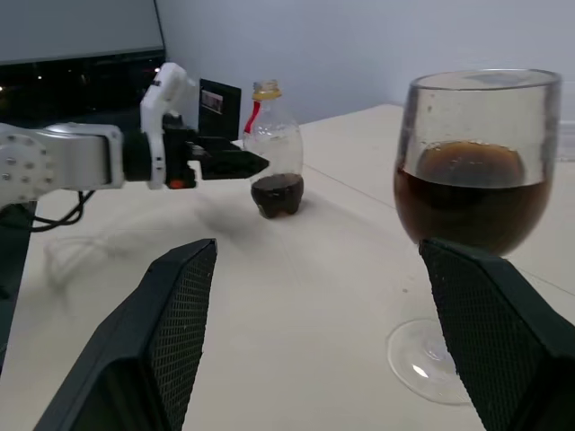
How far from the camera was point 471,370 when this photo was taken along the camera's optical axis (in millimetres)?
75

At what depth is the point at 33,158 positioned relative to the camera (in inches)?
11.53

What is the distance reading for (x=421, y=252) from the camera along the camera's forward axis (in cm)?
10.5

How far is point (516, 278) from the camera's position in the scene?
70 mm

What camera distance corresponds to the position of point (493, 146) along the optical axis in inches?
5.49

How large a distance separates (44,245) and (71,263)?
0.068 metres

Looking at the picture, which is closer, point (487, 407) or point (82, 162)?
point (487, 407)

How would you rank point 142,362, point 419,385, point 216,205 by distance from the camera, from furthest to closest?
point 216,205
point 419,385
point 142,362

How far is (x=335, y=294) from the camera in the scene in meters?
0.301

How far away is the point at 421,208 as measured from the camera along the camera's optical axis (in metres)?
0.159

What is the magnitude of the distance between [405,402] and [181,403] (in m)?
0.189

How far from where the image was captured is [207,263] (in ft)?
0.309

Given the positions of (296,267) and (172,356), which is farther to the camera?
(296,267)

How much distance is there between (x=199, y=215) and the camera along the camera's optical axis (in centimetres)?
44.3

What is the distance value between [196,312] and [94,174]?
29.2 cm

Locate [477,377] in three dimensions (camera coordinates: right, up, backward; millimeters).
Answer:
(40, -33, -73)

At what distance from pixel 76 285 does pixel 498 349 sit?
37.2 centimetres

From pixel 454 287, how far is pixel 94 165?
0.324 meters

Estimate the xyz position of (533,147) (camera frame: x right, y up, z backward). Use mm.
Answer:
(99, 28, -141)

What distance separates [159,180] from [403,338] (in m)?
0.264

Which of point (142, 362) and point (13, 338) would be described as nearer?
point (142, 362)

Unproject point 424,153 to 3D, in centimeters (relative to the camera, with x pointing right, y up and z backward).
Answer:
(6.1, 2.7, -15.3)

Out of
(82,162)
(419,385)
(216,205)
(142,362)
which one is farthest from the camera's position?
(216,205)
